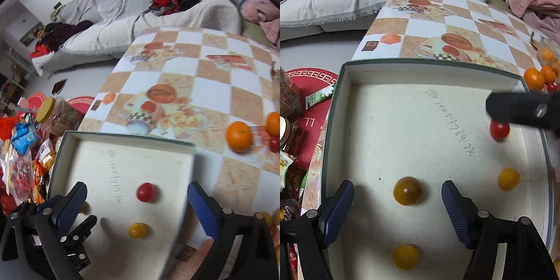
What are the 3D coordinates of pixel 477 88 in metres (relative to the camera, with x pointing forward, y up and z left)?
(0.177, 0.063, -0.073)

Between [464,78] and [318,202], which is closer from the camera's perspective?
[318,202]

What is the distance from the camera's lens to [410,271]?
0.336ft

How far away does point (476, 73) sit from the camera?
0.510 ft

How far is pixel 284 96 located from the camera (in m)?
0.26

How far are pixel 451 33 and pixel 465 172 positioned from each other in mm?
222

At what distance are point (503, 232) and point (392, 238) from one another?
0.292ft

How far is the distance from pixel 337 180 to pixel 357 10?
35.86 inches

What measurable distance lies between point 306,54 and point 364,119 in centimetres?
126.3

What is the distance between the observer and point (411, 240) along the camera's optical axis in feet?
0.37

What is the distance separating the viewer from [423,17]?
22.8 cm

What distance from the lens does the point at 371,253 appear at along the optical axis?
0.342 ft

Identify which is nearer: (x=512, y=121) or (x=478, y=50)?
(x=512, y=121)

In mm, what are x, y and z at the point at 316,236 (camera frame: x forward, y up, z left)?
(54, -49, 50)

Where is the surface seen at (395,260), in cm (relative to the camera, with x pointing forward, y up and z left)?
(9.3, -9.3, 1.5)

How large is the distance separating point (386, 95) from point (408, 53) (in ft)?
0.25

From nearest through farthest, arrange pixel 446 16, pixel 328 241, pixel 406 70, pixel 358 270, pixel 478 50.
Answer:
pixel 328 241, pixel 358 270, pixel 406 70, pixel 478 50, pixel 446 16

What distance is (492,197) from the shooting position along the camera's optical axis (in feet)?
0.44

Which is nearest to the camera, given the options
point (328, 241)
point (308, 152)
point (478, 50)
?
point (328, 241)

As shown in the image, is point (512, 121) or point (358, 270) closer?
point (512, 121)

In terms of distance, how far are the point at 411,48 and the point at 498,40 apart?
0.19 m

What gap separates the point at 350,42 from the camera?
899mm

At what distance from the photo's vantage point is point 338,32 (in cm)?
93.1
